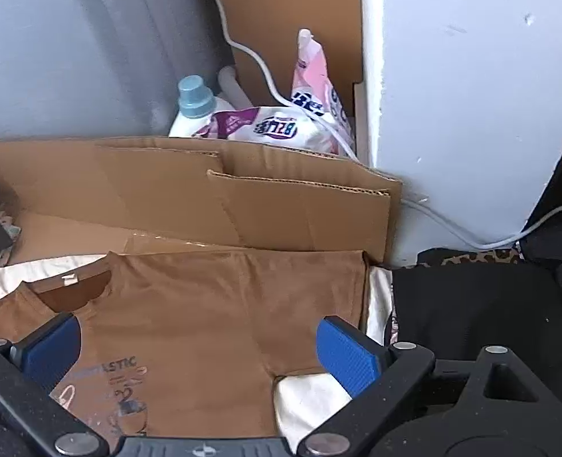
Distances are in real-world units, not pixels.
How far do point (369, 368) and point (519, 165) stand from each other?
1.520 ft

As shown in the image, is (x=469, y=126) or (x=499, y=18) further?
(x=469, y=126)

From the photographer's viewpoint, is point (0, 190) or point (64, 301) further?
point (0, 190)

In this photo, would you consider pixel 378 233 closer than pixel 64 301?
Yes

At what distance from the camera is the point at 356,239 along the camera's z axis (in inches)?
23.86

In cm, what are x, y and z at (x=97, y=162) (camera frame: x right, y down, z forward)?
(-29.0, -10.5, 62.6)

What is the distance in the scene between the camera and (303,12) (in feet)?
2.260

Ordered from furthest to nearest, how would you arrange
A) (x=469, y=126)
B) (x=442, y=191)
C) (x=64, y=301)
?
(x=64, y=301)
(x=442, y=191)
(x=469, y=126)

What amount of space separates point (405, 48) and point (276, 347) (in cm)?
43.3

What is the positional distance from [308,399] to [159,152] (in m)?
0.403

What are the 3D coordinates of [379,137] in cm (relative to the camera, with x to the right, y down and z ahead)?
(11.5, -10.3, 47.2)

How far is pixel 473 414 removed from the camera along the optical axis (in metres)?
0.066

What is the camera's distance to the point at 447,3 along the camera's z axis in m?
0.318

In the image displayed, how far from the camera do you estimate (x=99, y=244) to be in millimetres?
771

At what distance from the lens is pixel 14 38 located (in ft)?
1.582

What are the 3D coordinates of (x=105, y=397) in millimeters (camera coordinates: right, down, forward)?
(-266, 268, 586)

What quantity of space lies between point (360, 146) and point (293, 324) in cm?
29.6

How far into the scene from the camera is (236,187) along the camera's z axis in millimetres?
544

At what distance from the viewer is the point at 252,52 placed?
2.466 feet

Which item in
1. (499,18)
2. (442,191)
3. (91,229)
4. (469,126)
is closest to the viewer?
(499,18)

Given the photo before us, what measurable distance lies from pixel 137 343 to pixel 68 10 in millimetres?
510

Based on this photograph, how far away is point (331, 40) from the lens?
28.88 inches

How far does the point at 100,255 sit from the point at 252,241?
28.7 cm
